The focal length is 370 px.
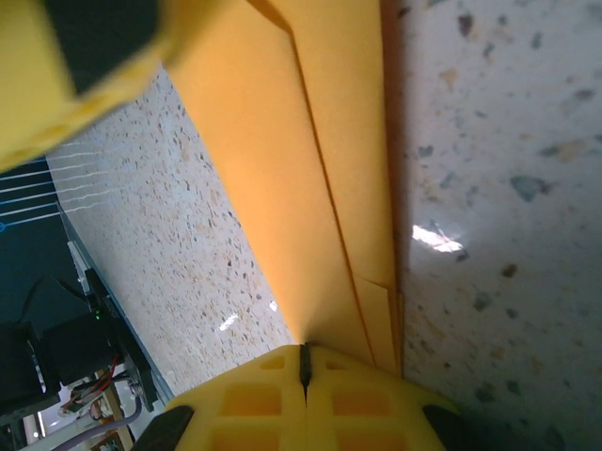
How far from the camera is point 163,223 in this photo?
167mm

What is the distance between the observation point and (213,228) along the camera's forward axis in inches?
4.85

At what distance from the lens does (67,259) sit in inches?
25.94

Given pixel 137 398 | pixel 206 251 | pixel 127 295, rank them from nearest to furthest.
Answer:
pixel 206 251
pixel 127 295
pixel 137 398

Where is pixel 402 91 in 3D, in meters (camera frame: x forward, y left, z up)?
(0.054, -0.015, 0.020)

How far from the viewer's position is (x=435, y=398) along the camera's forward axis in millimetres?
64

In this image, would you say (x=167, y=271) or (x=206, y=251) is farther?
(x=167, y=271)

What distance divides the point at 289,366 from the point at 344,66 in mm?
59

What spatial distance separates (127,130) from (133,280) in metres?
0.138

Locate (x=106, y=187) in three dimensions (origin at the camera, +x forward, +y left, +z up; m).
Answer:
(0.245, 0.131, 0.028)

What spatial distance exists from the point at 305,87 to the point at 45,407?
0.415 m

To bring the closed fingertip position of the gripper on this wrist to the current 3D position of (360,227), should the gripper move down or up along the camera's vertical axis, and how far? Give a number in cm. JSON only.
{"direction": "up", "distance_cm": 3.5}

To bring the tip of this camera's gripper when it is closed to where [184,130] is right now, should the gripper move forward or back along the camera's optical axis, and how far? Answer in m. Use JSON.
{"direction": "forward", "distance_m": 0.025}

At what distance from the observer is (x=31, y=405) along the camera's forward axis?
1.070 feet

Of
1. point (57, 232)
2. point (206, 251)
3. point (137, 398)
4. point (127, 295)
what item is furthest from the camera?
point (57, 232)

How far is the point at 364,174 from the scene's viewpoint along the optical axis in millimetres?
59

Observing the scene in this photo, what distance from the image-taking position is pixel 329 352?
84 mm

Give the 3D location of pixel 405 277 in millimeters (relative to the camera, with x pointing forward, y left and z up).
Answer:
(64, -18, -8)

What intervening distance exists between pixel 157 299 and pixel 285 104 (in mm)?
192

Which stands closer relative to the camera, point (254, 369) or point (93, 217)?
point (254, 369)

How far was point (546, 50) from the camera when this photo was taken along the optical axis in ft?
0.128

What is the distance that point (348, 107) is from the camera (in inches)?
2.23

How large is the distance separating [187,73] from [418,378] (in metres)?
0.082

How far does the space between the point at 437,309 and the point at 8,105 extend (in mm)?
79

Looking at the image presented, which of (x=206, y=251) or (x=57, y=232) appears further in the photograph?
(x=57, y=232)

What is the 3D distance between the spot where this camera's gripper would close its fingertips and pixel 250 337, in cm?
3.9

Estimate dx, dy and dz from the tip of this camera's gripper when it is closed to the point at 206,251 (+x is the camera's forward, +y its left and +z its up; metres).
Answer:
(0.042, 0.036, 0.027)
